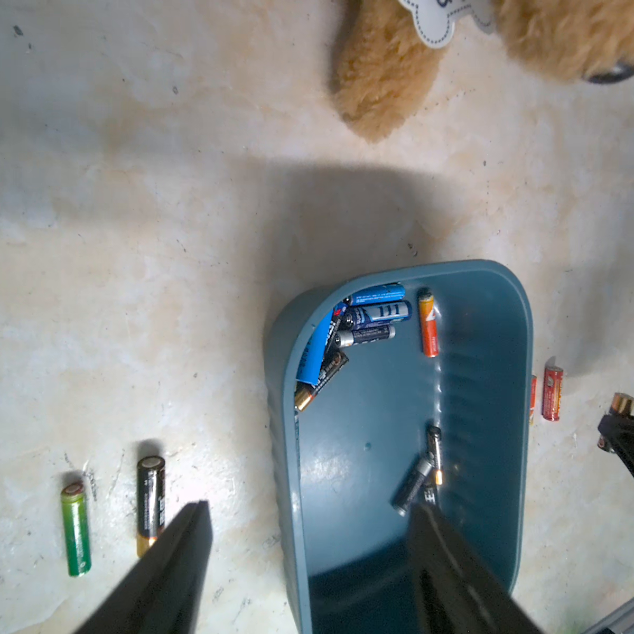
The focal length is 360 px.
### What's the straight-line gap from fingertip to the dark battery at column 150, row 465 in cm? Tell me briefly.
Something like 12.6 cm.

### I'm aiming for the green battery at column 73, row 496: left or right from here? Tell me briefly.
Easy: left.

### Is the orange battery at column 428, row 311 positioned to the left or right of the gripper in this frame? Tell me briefly.
Right!

